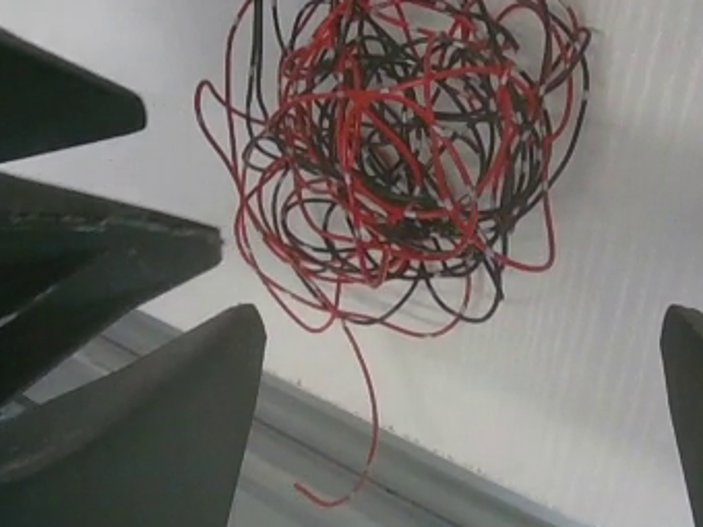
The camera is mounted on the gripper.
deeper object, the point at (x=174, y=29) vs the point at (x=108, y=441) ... point at (x=174, y=29)
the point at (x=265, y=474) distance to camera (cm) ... 34.3
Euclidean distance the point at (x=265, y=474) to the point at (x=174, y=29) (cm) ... 18.4
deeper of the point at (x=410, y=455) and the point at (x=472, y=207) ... point at (x=410, y=455)
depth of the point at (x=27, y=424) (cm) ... 9.5
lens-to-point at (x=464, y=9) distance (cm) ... 23.6
